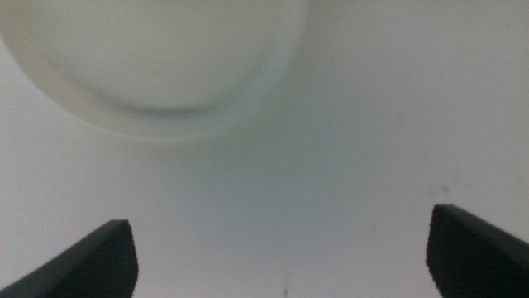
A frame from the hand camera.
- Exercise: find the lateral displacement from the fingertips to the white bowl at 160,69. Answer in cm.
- 7.0 cm left
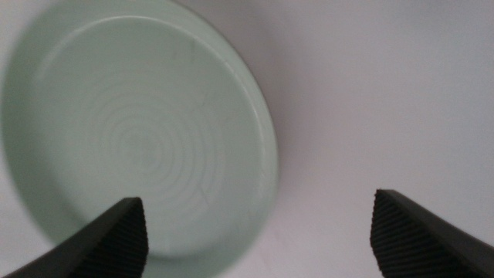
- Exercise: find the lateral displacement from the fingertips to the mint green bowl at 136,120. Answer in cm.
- 7.3 cm left
